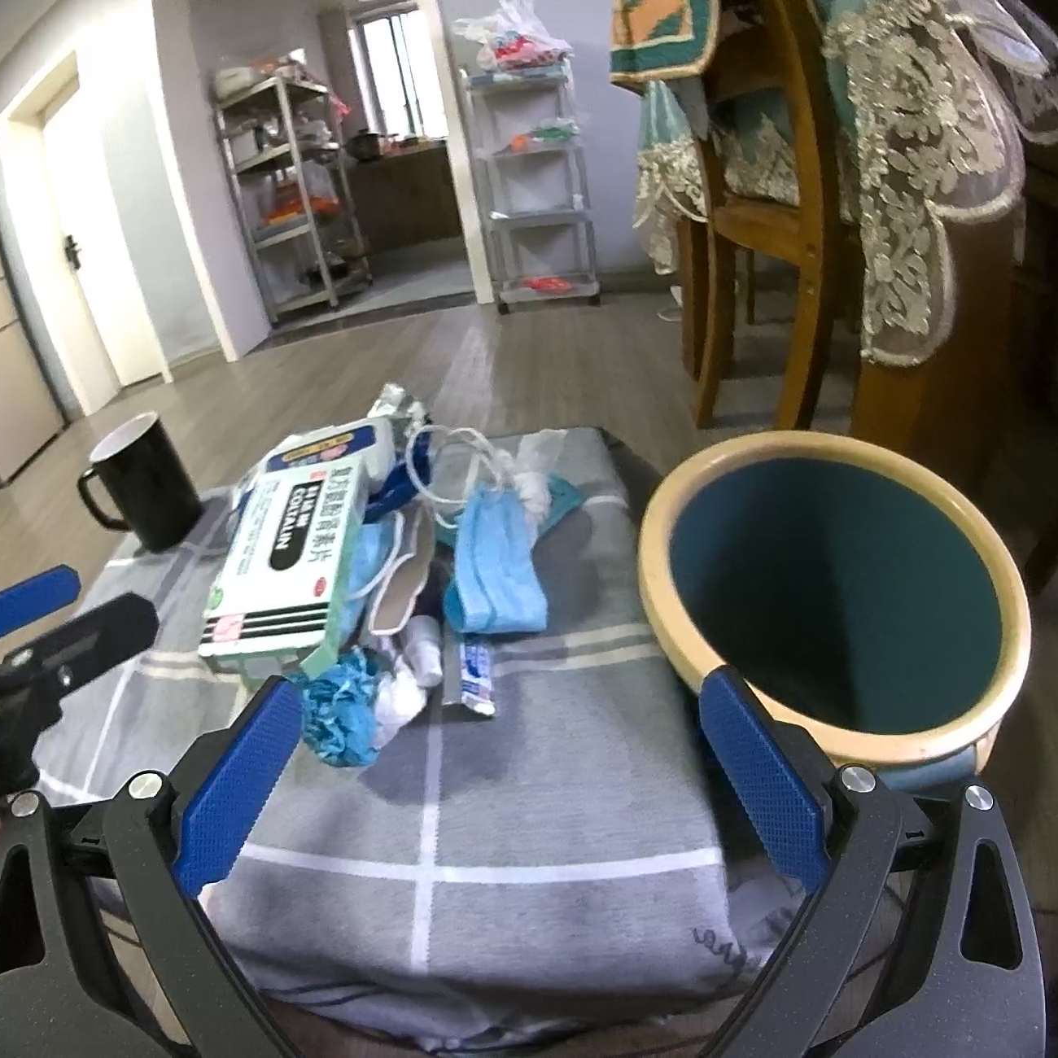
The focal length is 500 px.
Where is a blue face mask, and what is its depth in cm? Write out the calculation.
Location: (495, 592)
Opposite edges: (495, 487), (495, 633)
Apparent size = 633 − 487 = 146 px
Real size ≈ 7.9 cm
Depth = focal length × real size ÷ apparent size = 500 × 7.9 ÷ 146 = 27.1 cm
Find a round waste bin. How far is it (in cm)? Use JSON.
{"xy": [820, 563], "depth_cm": 36.4}
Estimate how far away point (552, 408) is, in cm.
96.5
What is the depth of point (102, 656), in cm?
10.3
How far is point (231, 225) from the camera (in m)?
1.70
